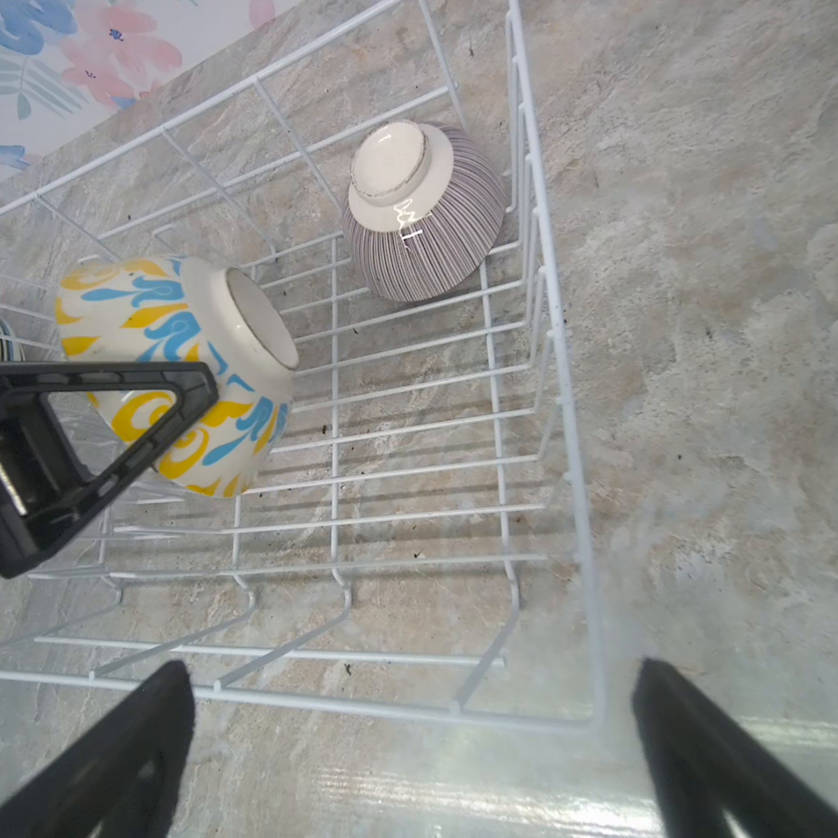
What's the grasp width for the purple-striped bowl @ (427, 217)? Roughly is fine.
approximately 0.10 meters
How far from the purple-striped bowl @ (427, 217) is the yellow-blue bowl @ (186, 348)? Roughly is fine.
approximately 0.15 meters
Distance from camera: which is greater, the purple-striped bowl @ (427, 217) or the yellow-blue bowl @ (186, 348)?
the purple-striped bowl
